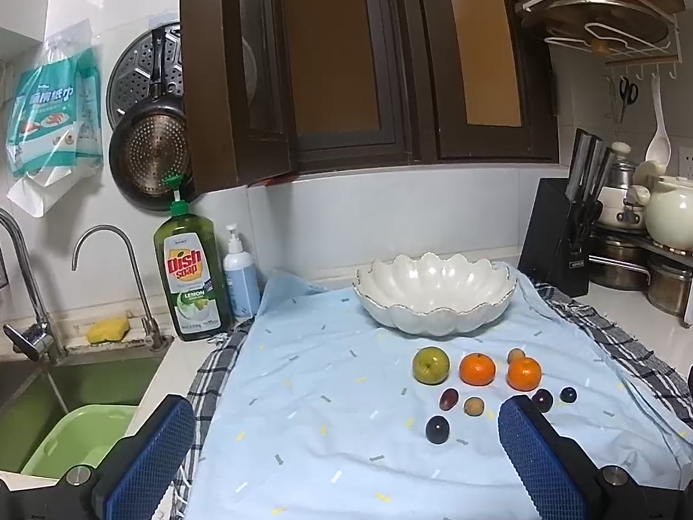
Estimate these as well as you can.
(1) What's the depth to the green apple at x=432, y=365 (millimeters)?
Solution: I'd estimate 437 millimeters.
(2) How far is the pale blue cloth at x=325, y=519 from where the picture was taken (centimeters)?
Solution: I'd estimate 27.1 centimeters.
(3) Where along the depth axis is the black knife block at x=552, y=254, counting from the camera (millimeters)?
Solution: It's 638 millimeters away.
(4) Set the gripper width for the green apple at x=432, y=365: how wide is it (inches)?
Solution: Close to 1.8 inches.
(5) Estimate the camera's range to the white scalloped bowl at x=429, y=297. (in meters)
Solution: About 0.693 meters.
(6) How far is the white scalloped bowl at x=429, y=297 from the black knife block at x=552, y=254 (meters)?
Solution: It comes to 0.265 meters.
